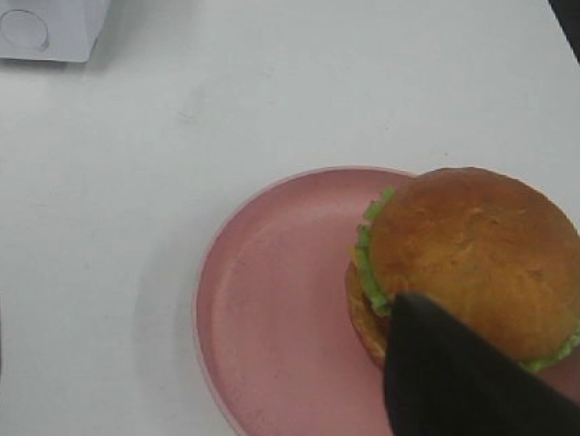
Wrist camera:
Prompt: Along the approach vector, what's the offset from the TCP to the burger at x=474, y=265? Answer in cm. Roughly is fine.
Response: 15 centimeters.

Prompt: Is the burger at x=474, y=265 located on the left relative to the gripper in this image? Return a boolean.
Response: False

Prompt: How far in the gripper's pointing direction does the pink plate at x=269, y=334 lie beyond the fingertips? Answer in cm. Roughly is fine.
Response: 22 centimeters.

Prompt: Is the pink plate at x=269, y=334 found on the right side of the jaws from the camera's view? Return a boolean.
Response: True

